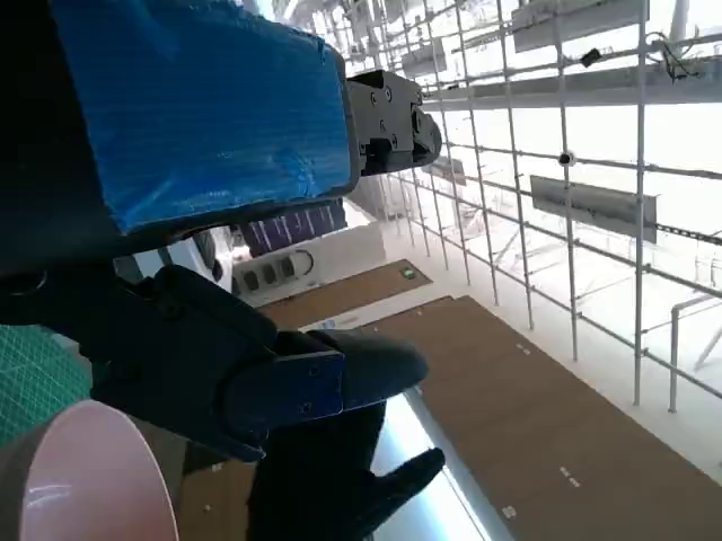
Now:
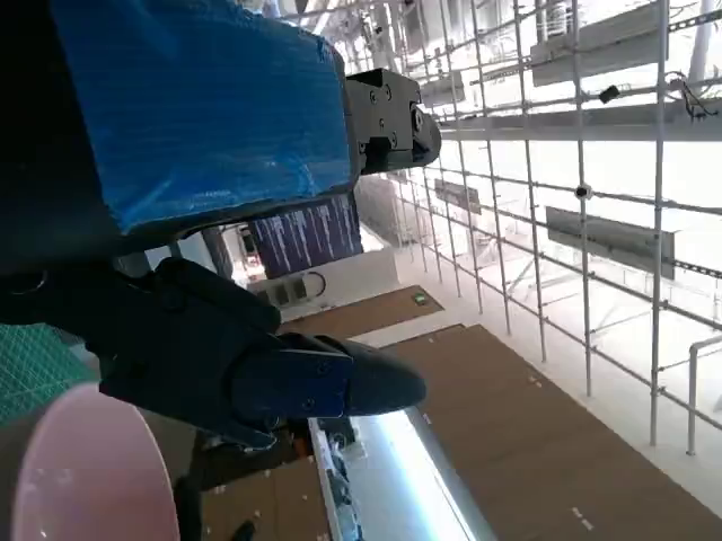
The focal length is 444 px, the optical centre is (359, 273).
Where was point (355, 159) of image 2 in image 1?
on the gripper
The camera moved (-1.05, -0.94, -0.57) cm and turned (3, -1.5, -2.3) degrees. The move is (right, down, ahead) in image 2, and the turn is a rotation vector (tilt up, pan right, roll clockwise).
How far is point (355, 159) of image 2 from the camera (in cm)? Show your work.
Match in image 1: it moves with the camera, so can't triangulate
Depth ≈ 7.5 cm
